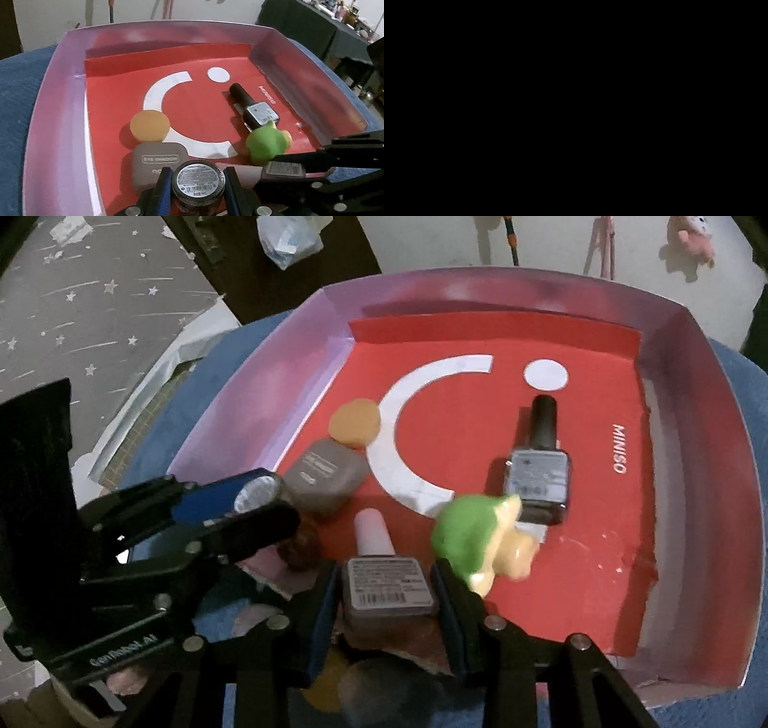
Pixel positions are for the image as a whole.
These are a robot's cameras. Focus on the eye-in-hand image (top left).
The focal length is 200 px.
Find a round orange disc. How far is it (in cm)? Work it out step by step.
Location: (149, 128)
Opposite edges: (129, 126), (170, 125)
Size in pixels = √((170 − 129)² + (126 − 125)²) = 41 px
Actual size ≈ 3.9 cm
Depth = focal length × actual size ÷ size in pixels = 200 × 3.9 ÷ 41 = 19.0 cm
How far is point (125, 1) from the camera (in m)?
1.02
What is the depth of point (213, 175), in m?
0.11
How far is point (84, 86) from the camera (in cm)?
21.9
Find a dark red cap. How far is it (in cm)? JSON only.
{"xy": [198, 193], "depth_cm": 10.2}
